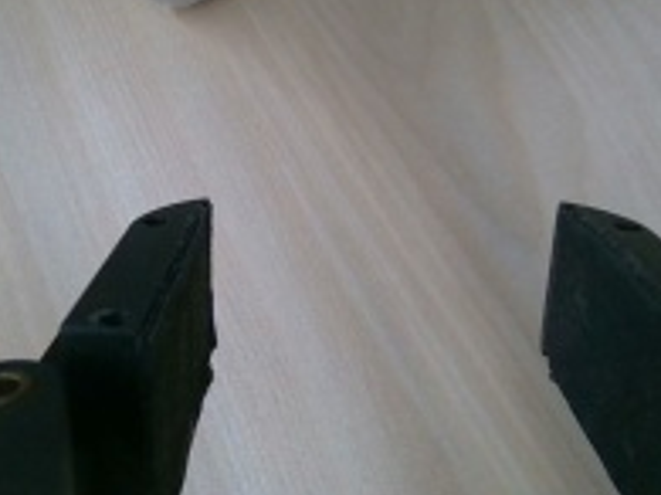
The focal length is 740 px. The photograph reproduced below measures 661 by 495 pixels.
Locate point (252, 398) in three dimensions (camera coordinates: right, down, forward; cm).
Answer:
(-2.1, 4.1, 20.5)

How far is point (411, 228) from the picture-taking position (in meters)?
0.203

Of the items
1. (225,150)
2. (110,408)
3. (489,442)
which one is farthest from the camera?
(225,150)

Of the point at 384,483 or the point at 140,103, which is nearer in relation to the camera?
the point at 384,483

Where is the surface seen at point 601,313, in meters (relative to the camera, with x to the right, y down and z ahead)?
(0.032, 0.008, 0.088)

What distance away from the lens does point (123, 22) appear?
9.01 inches

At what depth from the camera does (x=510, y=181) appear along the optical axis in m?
0.200

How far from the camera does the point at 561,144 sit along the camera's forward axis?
19.9cm

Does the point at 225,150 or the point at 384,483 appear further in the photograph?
the point at 225,150

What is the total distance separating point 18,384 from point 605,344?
0.064m

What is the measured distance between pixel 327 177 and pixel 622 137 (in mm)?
80

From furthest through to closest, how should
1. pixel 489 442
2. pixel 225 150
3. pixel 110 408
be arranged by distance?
pixel 225 150 > pixel 489 442 > pixel 110 408

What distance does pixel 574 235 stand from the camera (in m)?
0.094

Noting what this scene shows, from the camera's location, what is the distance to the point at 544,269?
0.642 ft

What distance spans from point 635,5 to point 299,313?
4.93 inches

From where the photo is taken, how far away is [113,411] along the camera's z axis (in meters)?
0.072

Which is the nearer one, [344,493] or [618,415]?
[618,415]

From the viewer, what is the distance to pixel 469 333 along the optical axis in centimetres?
19.7

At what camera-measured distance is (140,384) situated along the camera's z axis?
7.1 cm

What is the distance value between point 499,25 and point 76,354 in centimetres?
17.0

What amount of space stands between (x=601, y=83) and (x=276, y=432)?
12.9 cm

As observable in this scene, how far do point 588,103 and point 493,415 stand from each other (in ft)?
0.285

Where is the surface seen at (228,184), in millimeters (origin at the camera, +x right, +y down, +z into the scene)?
(-30, -19, 215)
